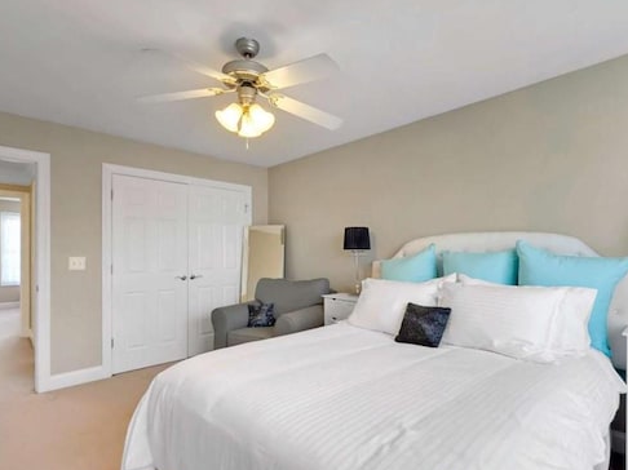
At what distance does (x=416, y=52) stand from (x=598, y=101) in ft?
4.02

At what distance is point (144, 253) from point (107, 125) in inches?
50.0

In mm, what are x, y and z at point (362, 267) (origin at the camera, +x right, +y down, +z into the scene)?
(516, 357, 3705)

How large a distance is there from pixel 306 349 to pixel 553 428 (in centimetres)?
112

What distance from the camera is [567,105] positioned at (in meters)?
2.37

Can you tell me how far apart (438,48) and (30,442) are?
351 cm

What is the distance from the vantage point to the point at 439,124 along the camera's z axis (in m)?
3.08

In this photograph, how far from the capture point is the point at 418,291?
2.23 meters

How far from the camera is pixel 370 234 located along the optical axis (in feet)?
11.7

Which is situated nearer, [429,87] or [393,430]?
[393,430]

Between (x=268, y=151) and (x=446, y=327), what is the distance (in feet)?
9.66

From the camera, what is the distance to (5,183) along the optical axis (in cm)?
525

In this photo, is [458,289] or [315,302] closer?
[458,289]

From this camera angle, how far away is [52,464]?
81.1 inches

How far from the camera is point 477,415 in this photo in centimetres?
107

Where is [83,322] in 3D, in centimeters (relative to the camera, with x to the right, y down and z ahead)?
(-217, 84, 344)

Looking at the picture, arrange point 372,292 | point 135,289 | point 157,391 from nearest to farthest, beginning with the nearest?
point 157,391 → point 372,292 → point 135,289

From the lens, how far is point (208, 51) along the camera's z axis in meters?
2.15

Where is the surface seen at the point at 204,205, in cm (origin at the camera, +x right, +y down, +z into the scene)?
(-128, -33, 432)

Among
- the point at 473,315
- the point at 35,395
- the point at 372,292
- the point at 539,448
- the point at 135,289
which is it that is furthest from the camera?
the point at 135,289

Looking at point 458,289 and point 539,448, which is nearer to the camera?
point 539,448

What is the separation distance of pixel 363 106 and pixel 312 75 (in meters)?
1.24

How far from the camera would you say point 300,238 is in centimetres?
444
